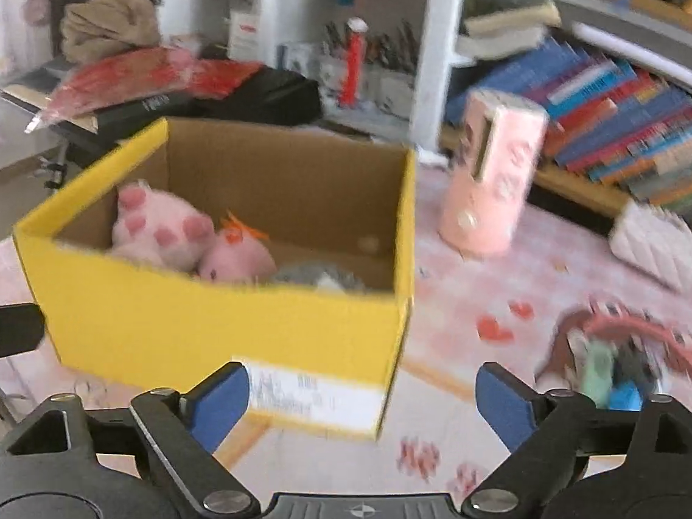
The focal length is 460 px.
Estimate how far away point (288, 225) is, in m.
0.44
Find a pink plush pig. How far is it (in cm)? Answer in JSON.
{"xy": [157, 229], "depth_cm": 31.9}
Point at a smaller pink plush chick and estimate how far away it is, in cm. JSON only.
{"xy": [240, 256], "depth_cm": 34.9}
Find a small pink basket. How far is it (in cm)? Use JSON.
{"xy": [626, 356], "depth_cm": 32.3}
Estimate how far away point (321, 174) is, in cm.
40.5
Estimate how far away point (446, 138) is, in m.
0.68
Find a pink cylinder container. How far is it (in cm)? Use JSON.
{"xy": [492, 180], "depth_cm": 42.8}
